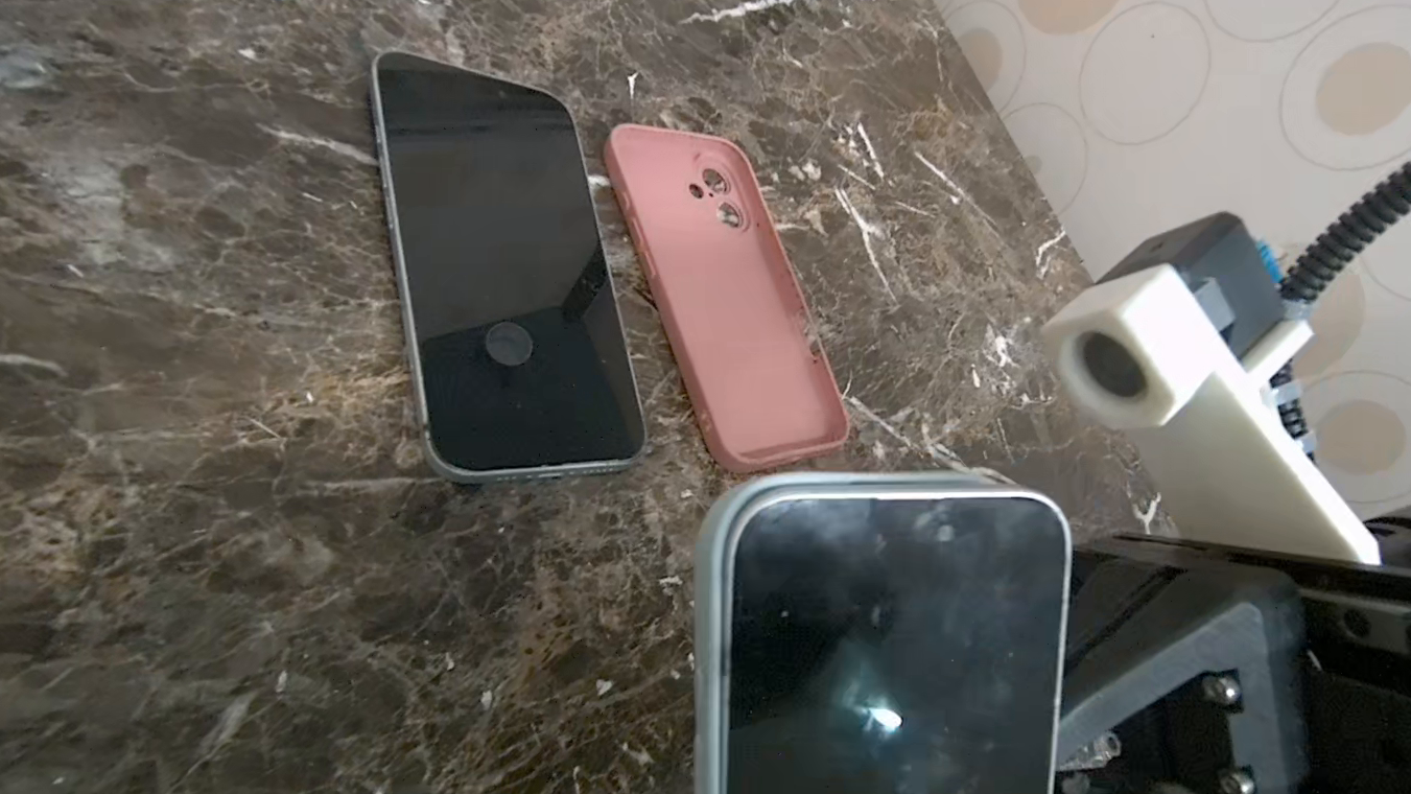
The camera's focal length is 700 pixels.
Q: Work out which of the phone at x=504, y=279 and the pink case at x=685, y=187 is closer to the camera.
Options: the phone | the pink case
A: the phone
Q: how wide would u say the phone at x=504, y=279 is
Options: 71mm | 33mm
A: 71mm
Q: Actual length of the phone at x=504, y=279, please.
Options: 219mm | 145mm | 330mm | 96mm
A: 145mm
